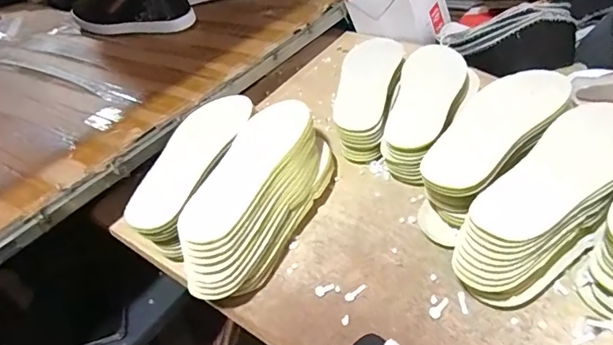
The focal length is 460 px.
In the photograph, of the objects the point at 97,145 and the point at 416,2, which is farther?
the point at 416,2

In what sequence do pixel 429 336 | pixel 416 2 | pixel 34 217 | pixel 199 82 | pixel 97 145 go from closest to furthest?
1. pixel 429 336
2. pixel 34 217
3. pixel 97 145
4. pixel 199 82
5. pixel 416 2

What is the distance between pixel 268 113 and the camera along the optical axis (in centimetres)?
60.5

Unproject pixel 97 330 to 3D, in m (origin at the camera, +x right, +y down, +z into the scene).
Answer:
(-0.319, 0.240, 0.695)

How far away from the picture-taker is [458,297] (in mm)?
454

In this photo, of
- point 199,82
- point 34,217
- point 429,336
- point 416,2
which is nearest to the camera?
point 429,336

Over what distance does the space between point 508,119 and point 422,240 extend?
16.3 cm

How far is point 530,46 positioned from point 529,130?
27.2 centimetres

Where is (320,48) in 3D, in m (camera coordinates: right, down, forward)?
(0.027, -0.241, 0.891)

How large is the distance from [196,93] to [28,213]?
0.271 m

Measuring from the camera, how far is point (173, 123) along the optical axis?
0.619 meters

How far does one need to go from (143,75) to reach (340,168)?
35.6 cm

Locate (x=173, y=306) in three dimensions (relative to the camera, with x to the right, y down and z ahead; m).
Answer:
(-0.214, 0.216, 0.737)

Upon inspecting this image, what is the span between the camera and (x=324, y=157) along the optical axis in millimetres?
598

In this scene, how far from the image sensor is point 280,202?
0.511m

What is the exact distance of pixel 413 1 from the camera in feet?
2.670

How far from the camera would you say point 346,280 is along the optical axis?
48.9cm

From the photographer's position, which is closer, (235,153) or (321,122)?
(235,153)

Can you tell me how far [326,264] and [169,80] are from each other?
0.394 meters

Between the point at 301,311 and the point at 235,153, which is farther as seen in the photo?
the point at 235,153

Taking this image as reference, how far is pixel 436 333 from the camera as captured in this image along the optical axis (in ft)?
1.437

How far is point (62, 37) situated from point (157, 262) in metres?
0.571

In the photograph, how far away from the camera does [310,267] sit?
0.511 m
